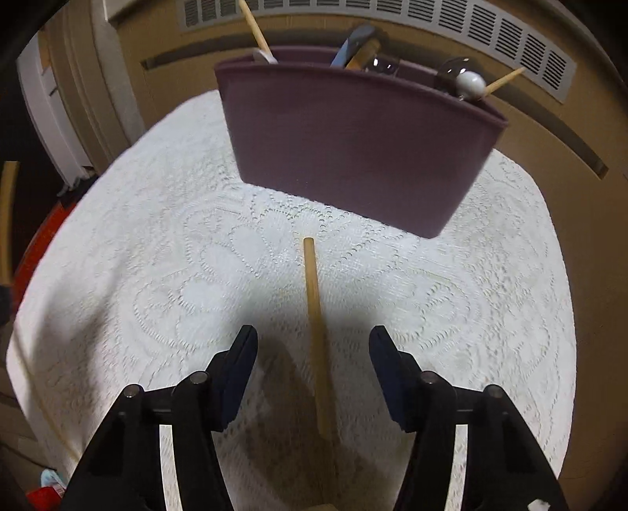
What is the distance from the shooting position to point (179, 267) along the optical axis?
0.15m

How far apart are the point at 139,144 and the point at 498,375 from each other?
1.517 feet

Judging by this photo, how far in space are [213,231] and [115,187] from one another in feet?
0.57

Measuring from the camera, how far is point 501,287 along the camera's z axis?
14.5 centimetres

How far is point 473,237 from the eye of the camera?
0.17 metres

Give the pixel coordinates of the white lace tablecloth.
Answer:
(157, 275)

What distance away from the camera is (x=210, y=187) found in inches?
7.46

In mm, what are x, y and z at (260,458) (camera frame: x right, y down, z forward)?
(-27, 99, 94)

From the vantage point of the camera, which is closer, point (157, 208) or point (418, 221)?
point (418, 221)

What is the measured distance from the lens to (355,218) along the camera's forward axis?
17.3 centimetres

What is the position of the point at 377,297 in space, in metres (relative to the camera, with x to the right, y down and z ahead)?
(0.039, 0.019, 0.142)

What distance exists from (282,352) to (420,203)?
12.5cm

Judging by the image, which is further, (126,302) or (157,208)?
(157,208)

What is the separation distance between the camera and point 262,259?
0.504ft

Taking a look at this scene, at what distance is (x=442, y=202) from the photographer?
0.446 feet

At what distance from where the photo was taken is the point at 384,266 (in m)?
0.15

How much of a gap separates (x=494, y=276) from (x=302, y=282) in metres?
0.15
